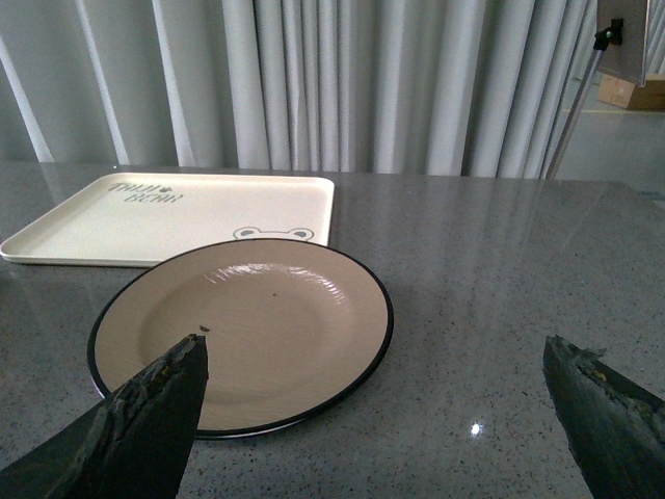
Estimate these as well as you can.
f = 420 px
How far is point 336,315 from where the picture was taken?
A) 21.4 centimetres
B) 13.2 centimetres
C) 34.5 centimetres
C

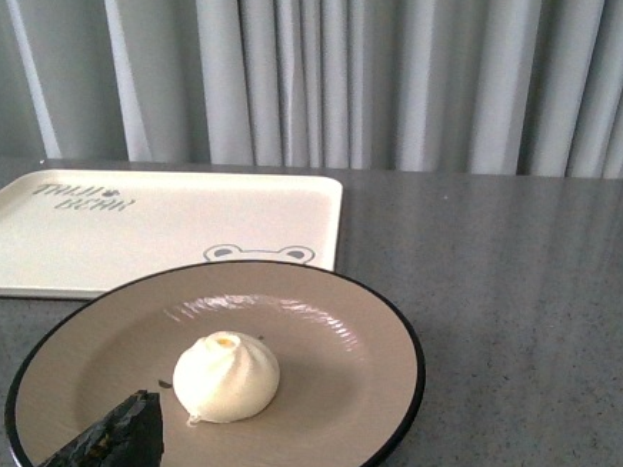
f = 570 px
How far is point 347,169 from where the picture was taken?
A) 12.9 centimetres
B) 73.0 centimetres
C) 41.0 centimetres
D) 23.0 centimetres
B

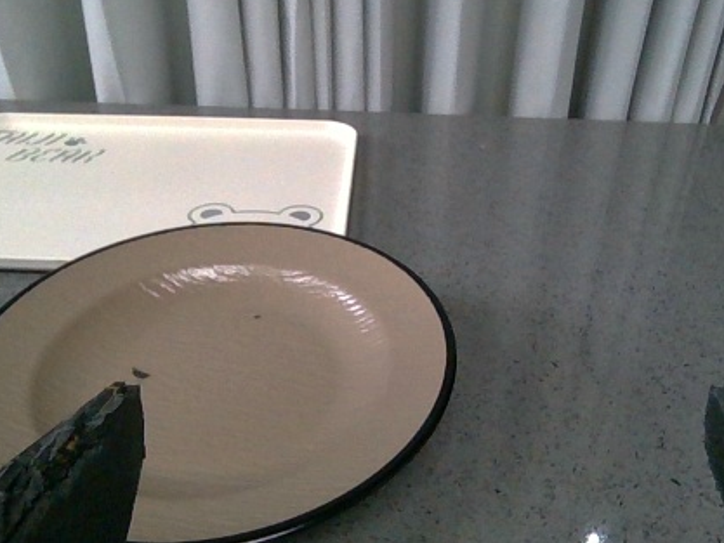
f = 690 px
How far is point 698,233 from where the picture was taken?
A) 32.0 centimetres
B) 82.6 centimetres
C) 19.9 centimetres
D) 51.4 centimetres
D

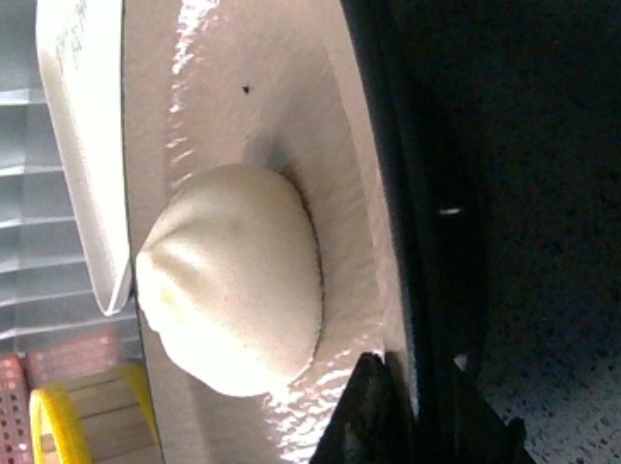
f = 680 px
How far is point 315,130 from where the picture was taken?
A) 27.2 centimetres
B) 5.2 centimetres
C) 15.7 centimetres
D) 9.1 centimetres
C

